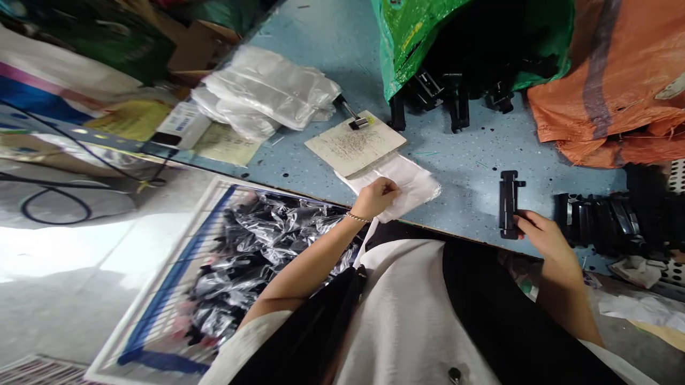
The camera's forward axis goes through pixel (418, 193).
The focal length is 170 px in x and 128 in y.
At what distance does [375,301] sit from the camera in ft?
0.756

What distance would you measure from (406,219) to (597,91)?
1.887ft

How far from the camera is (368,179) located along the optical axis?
40.5 centimetres

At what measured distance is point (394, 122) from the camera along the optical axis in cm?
40.8

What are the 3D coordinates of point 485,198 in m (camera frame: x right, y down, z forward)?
(0.170, 0.018, 0.426)

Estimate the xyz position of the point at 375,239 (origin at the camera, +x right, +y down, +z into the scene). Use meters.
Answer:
(-0.134, 0.190, 0.517)

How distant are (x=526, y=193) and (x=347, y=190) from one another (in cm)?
45.3

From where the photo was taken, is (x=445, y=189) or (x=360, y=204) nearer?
(x=360, y=204)

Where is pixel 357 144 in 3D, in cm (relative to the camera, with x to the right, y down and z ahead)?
(-14.8, -15.5, 40.8)

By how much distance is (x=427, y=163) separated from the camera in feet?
1.417

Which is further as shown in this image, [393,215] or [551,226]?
[393,215]

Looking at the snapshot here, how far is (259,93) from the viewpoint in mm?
347

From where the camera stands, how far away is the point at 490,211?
0.421 m

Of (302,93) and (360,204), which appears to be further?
(302,93)

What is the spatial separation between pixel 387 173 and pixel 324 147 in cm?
17.2

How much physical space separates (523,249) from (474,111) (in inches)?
19.61

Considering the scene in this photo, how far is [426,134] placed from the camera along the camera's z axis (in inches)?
17.67

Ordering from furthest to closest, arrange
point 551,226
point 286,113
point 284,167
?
point 284,167 → point 286,113 → point 551,226

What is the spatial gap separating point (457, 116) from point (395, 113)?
157mm

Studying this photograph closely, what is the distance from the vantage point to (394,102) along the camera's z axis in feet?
1.340

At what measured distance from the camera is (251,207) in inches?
27.67

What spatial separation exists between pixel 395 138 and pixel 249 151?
0.361 metres

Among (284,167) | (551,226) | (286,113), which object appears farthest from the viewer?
(284,167)
